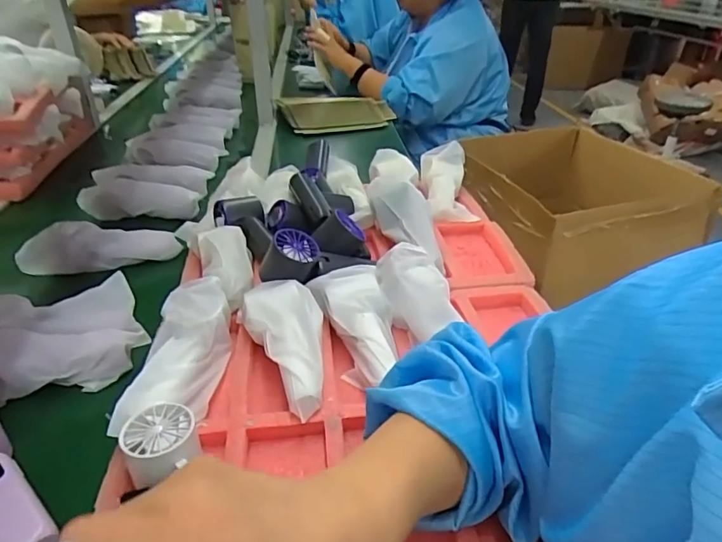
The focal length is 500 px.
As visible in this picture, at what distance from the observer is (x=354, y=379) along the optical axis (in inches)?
19.17

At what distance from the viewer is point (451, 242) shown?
2.366ft

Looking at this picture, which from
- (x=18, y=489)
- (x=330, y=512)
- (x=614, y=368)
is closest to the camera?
(x=330, y=512)

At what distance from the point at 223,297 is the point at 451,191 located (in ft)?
1.357

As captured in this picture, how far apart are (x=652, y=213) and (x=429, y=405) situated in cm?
92.5

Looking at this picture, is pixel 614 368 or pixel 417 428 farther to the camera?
pixel 417 428

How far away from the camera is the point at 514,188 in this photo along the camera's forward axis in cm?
109.0

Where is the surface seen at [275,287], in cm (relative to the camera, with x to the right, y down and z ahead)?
(-9.0, 1.8, 53.0)

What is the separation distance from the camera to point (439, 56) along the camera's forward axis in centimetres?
126.6

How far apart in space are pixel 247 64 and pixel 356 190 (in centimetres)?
105.7

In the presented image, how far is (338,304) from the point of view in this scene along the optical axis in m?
0.510

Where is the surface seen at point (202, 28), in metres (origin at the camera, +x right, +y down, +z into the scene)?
(-0.700, -1.074, 2.227)

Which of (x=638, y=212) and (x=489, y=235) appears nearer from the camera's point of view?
(x=489, y=235)

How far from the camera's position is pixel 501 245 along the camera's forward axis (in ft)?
2.322

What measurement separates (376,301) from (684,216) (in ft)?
3.021

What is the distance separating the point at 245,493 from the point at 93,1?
1.604 metres

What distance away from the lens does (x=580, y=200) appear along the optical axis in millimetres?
1608

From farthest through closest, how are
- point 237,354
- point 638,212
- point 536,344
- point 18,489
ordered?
point 638,212 → point 237,354 → point 18,489 → point 536,344

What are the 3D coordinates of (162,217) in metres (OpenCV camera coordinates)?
(-0.314, -0.085, 0.796)

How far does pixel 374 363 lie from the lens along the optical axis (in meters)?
0.462

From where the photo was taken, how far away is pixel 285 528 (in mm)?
200

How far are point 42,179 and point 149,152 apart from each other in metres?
0.189

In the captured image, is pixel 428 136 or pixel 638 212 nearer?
pixel 638 212
